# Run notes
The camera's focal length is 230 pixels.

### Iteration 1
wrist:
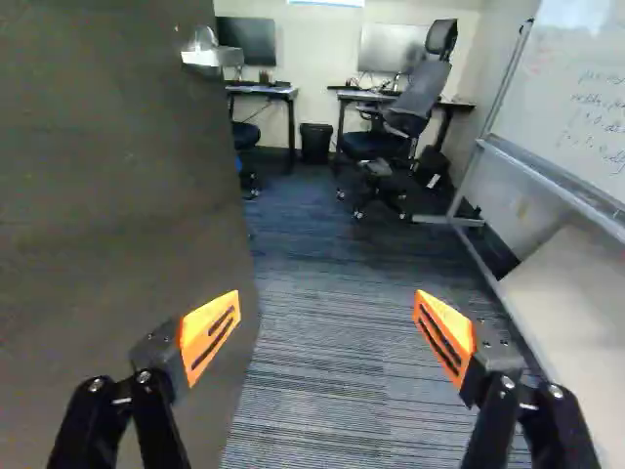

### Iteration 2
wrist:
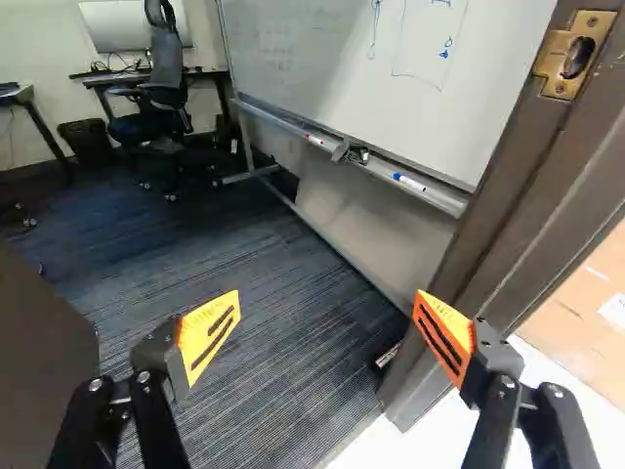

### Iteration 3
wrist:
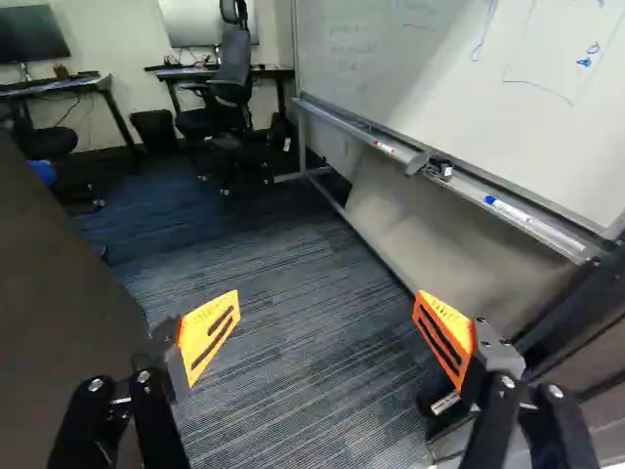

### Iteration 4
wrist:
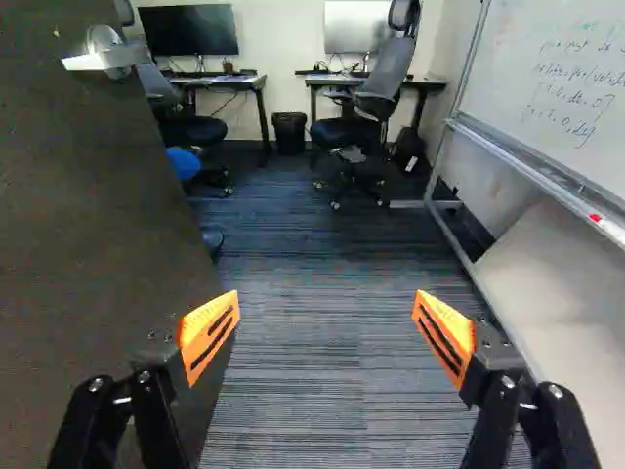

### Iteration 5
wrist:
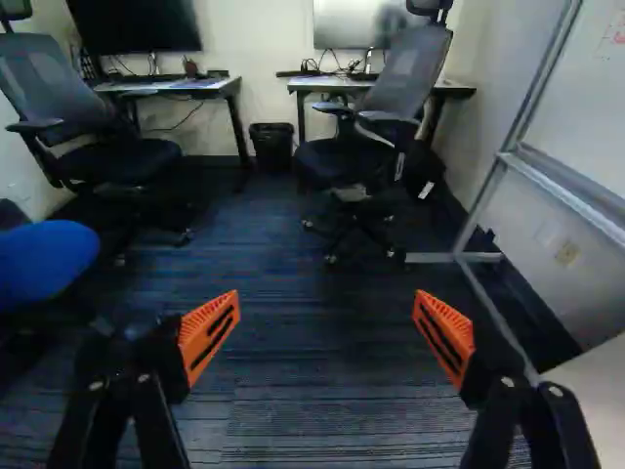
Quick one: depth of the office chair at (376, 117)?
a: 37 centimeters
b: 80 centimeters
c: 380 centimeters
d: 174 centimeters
b
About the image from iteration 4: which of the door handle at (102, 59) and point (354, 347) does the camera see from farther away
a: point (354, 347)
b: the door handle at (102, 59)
a
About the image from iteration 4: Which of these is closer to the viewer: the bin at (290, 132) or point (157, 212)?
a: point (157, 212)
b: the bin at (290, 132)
a
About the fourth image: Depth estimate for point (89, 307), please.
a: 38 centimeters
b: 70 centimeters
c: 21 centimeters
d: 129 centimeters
a
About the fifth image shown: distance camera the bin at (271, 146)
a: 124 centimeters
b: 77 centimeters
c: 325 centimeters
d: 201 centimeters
d
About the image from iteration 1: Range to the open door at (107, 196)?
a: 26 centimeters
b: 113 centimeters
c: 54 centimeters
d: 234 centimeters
a
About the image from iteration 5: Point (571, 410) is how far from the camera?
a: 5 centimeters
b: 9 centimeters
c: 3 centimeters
b
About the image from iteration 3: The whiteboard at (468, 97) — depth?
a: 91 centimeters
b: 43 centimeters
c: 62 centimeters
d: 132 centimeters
c
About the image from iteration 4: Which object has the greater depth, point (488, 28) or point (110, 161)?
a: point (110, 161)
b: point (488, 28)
b
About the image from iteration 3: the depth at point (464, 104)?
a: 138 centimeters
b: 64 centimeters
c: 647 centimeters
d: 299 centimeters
b
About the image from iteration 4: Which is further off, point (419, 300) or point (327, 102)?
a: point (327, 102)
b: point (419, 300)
a
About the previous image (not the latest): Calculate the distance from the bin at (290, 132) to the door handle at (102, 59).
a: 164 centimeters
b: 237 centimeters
b
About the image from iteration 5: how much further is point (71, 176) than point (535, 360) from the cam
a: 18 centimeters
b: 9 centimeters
a
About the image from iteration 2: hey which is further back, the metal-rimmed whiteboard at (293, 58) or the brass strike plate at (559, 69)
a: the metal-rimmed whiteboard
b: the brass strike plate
a
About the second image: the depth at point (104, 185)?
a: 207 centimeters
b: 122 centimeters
a
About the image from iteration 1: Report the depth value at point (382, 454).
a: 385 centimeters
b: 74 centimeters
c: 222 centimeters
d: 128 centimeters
b
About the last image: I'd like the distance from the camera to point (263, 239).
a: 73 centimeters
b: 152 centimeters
b
